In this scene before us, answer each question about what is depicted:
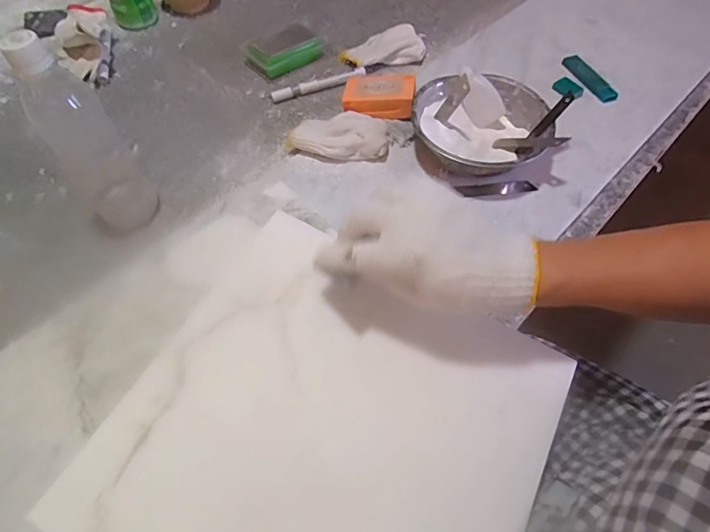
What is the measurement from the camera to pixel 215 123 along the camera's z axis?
0.617 meters

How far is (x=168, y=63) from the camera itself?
689 millimetres

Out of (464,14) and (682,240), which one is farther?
(464,14)

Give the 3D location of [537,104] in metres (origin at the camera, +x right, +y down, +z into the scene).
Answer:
(0.221, -0.196, 0.547)

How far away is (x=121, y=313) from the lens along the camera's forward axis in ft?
1.397

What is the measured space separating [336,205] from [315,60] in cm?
32.4

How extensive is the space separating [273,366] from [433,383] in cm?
13.4

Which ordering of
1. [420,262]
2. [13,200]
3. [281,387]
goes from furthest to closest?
1. [13,200]
2. [281,387]
3. [420,262]

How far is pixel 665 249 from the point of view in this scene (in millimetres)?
317

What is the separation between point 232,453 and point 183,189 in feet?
1.080

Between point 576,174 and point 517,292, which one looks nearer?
point 517,292

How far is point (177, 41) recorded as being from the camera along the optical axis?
71.9cm

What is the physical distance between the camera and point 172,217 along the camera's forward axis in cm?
51.5

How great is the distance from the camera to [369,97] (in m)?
0.571

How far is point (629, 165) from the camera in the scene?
1.845ft

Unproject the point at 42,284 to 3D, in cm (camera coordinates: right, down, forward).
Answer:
(-33.3, 2.0, 48.0)

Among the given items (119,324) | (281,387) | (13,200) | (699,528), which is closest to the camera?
(699,528)

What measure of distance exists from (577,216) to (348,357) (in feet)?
1.044

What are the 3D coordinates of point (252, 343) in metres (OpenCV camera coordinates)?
(-0.085, 0.064, 0.374)

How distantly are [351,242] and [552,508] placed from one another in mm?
255

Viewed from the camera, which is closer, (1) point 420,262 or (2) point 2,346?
(1) point 420,262

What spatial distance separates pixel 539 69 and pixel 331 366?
54.2 centimetres

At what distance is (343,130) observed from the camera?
54.5 centimetres
